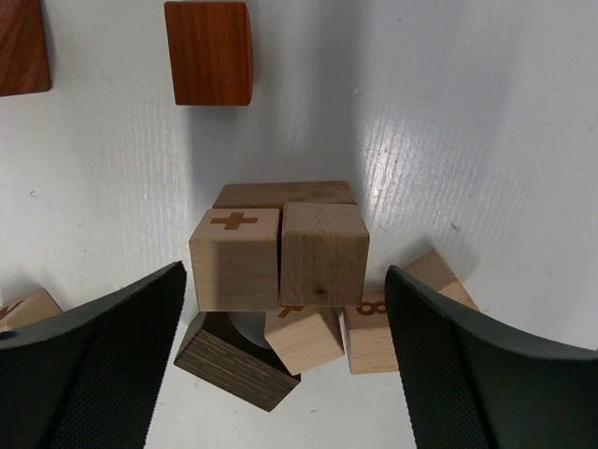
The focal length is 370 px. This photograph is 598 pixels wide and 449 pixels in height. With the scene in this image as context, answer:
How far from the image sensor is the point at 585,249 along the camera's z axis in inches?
7.50

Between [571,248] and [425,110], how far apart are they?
0.111 meters

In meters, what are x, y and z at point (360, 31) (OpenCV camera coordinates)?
(0.026, -0.080, 0.149)

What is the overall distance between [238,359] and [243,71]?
13.4cm

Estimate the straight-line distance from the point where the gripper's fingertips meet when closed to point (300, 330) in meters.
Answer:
0.042

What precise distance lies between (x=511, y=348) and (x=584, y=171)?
0.152 m

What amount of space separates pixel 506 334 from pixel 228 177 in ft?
0.434

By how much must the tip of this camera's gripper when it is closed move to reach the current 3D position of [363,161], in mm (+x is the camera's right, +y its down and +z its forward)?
(37, -48, 22)

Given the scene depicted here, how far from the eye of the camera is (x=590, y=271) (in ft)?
0.644

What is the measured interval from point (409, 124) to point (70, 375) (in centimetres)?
15.3

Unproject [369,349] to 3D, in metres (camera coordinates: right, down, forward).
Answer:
(0.036, 0.061, 0.181)

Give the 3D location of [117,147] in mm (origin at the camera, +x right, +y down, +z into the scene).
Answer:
(-84, -37, 169)

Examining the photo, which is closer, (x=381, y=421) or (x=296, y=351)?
(x=296, y=351)

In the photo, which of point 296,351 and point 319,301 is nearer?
point 319,301

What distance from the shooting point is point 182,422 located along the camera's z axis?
0.802 feet

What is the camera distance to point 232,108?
0.530ft

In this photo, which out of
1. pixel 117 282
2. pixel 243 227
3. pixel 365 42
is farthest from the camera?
pixel 117 282

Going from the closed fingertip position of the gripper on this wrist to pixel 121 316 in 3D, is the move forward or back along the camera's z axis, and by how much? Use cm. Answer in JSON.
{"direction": "back", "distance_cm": 5.2}

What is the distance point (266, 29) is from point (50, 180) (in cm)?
12.4

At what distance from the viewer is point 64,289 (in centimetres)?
20.1

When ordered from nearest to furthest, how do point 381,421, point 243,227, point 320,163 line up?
point 243,227
point 320,163
point 381,421

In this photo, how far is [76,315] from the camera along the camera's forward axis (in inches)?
3.60

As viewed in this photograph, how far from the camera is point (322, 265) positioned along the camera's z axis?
0.126 metres

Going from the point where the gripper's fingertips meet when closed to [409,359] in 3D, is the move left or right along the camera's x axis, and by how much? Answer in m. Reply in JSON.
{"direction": "right", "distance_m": 0.042}

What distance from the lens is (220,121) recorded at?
16.4 centimetres

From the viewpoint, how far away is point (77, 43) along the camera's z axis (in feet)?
0.494

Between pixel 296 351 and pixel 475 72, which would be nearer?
pixel 475 72
